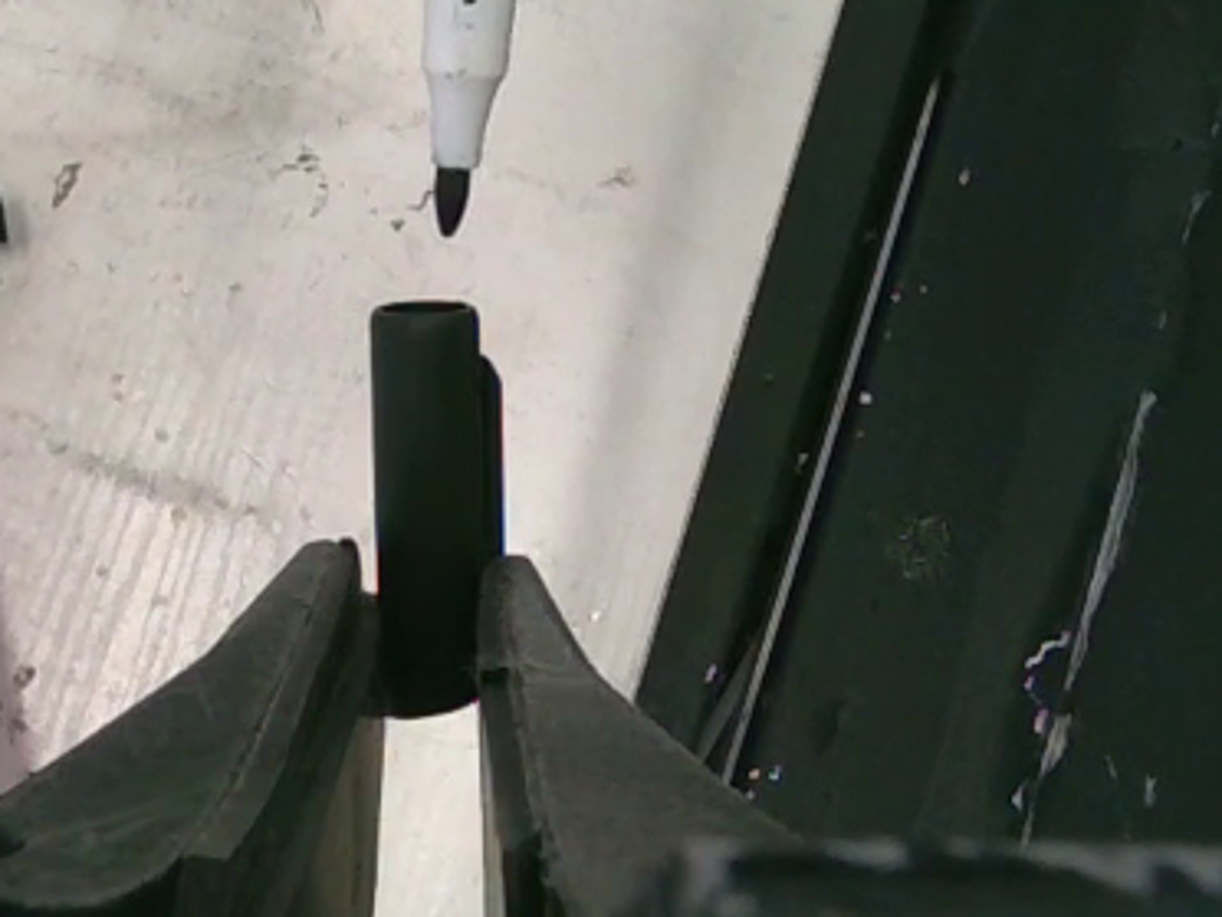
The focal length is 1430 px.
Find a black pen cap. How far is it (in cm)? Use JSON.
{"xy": [428, 474], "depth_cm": 14.1}
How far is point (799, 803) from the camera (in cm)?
31.1
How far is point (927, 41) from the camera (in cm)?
33.7
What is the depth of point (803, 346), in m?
0.33
